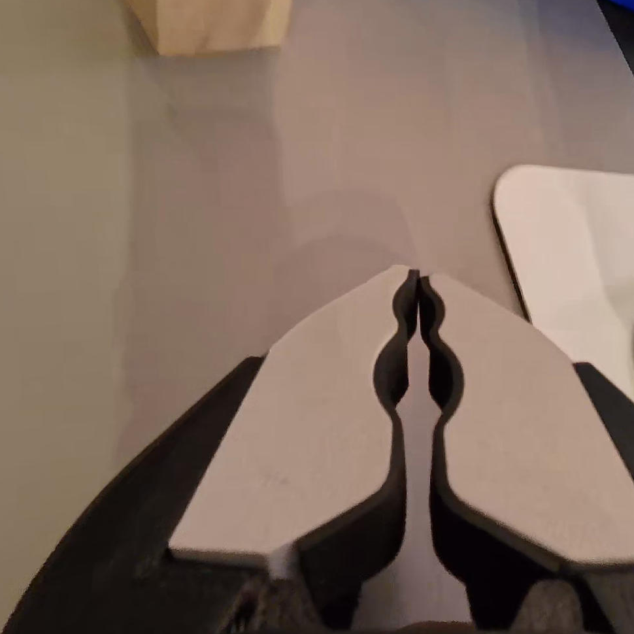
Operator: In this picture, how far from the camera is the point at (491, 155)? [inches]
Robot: The camera is 9.1 in from the point at (491, 155).
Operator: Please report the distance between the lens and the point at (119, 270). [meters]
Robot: It's about 0.168 m away.
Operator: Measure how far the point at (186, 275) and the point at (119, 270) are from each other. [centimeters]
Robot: approx 1.8 cm
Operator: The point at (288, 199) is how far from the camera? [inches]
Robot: The point at (288, 199) sits about 7.6 in away.
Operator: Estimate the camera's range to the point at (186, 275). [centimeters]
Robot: 17.2 cm, roughly.
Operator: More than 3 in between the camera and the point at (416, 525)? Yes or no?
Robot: Yes
